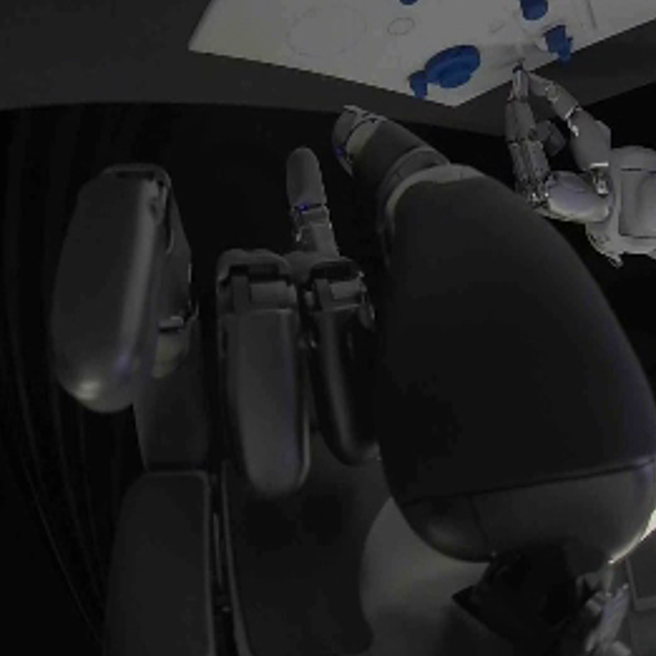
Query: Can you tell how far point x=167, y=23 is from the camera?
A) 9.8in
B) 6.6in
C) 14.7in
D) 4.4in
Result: B)
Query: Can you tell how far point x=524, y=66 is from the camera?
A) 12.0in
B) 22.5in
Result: A)
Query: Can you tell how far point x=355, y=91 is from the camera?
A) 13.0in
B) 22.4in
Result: A)
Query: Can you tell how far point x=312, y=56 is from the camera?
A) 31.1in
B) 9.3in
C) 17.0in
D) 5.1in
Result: B)
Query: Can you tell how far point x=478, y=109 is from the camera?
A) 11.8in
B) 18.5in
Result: B)
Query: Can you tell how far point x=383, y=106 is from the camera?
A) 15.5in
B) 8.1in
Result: A)
